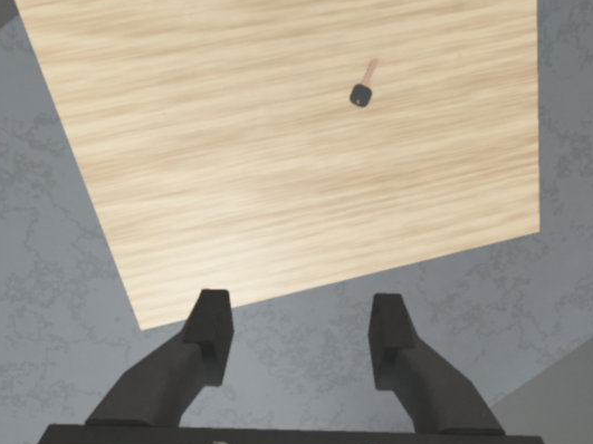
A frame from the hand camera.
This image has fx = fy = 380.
- If I'm looking through this camera, how far away is the key at column 363, row 87?
- 0.36 m.
- The surface at column 445, row 310 is how far from the camera?
- 0.45 m.
- From where this photo was taken, how far away is the surface at column 383, row 59?
- 0.36 m.
- Distance between the key at column 363, row 87 and the surface at column 450, row 201 please
- 0.16 m.
- What's farther from the viewpoint: the surface at column 450, row 201 or the surface at column 324, row 20?
- The surface at column 450, row 201.
- Is the surface at column 228, row 224 nearer than 0.8 m to the camera or not? True or false?
- True.
- Please report the distance between the lens and the surface at column 504, row 184.
- 0.41 m.
